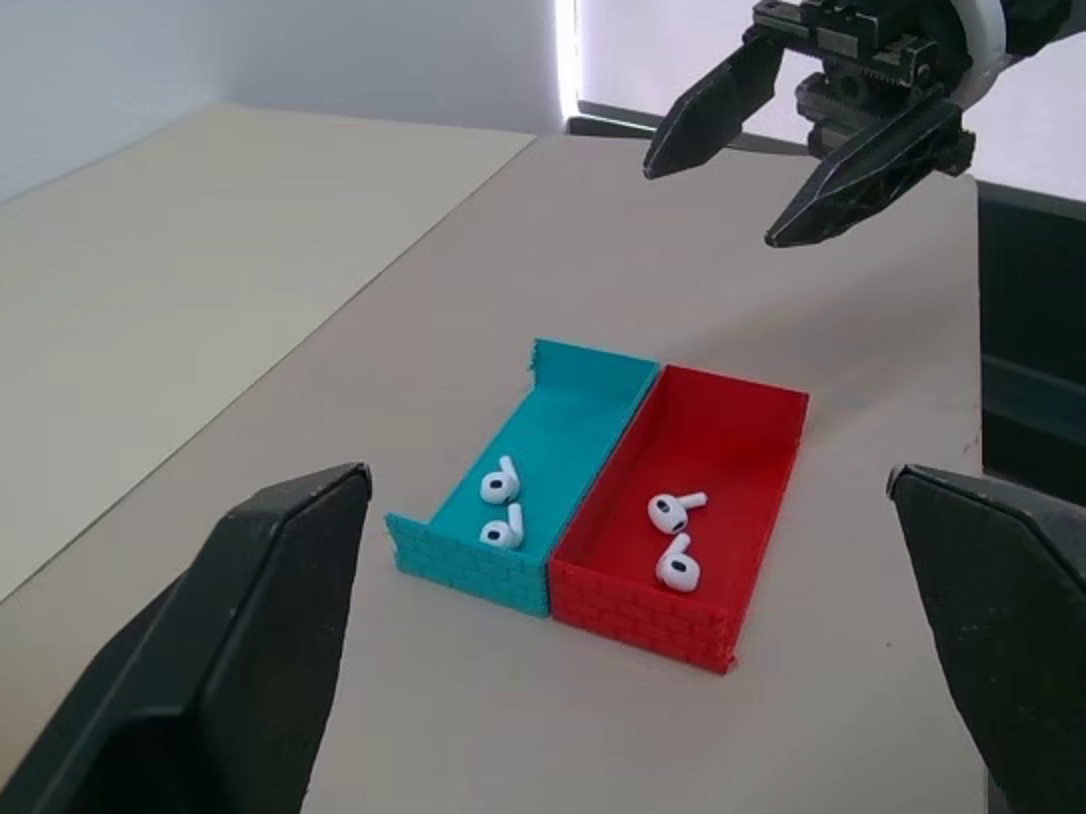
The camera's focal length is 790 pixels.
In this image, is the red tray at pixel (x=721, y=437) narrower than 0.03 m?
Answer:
No.
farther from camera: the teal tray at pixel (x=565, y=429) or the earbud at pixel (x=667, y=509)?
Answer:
teal tray
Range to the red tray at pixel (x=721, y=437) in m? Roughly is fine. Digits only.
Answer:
0.38
